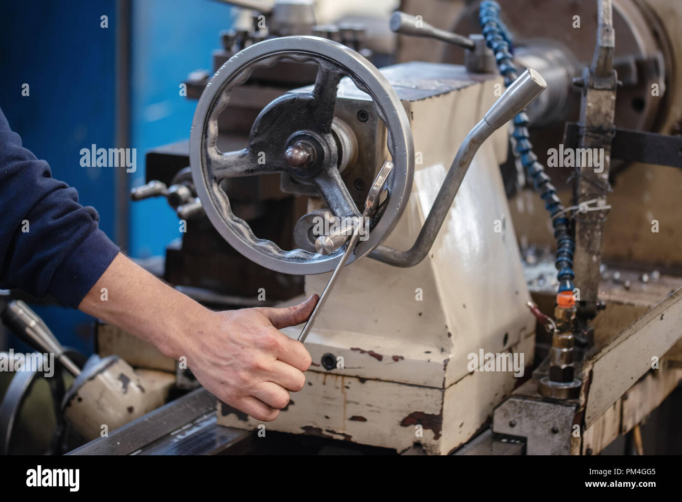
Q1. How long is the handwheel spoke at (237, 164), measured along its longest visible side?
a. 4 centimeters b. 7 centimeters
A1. b

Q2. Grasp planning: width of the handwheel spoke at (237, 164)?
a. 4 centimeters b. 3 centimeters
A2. b

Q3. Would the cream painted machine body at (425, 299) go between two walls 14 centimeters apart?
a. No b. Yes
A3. a

